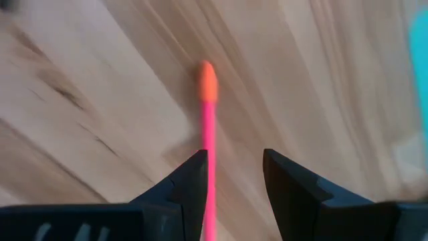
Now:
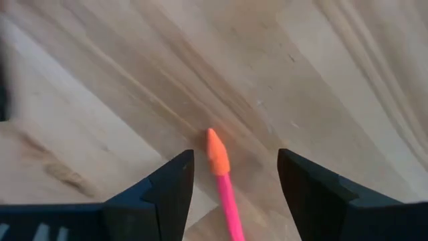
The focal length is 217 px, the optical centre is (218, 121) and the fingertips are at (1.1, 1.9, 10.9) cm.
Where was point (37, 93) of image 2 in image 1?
out of view
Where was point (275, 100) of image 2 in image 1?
[259, 51]
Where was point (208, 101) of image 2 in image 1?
[208, 38]
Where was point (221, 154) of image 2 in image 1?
[211, 85]
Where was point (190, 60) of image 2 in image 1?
out of view
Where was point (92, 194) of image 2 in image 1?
[86, 108]
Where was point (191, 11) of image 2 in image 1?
out of view
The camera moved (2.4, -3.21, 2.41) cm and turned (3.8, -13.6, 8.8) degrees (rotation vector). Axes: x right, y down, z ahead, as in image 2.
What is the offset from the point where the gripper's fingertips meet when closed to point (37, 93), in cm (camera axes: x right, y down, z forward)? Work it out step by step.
In image 1: out of view, so can't triangulate
Depth by eye: about 10.9 cm
Right of the camera = (x - centre x) * depth / focal length = (37 - 218) * 10.9 / 217 = -9.1 cm
Down from the camera = (y - centre y) * depth / focal length = (93 - 121) * 10.9 / 217 = -1.4 cm
From the fingertips = (right, down, depth) - fingertips = (-9.1, -1.4, 10.9) - (1.1, 1.9, 10.9) = (-10.2, -3.3, 0.0) cm
If I closed now, would that point be between the fingertips? no
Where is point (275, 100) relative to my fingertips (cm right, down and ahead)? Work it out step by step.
In image 1: (259, 51)
Lens distortion: small
Corrected for the turn = (259, 51) rotated by (-3.8, 13.6, -8.8) degrees = (303, 53)
Shift in y = 53 - 100 = -47 px
Pixels from centre = 53 - 121 = -68 px
Depth = (focal length * move down - pixels from centre * move ahead) / shift = (217 * (-3.21) - (-68) * 2.41) / (-47) = (-696.57 - (-163.88)) / (-47) = -532.69 / (-47) = 11.3 cm
Right of the camera = (x - centre x) * depth / focal length = (275 - 218) * 11.3 / 217 = 3.0 cm
Down from the camera = (y - centre y) * depth / focal length = (100 - 121) * 11.3 / 217 = -1.1 cm
From the fingertips = (right, down, depth) - fingertips = (3.0, -1.1, 11.3) - (1.1, 1.9, 10.9) = (1.9, -3.0, 0.4) cm
If I closed now, would that point be between the fingertips? no
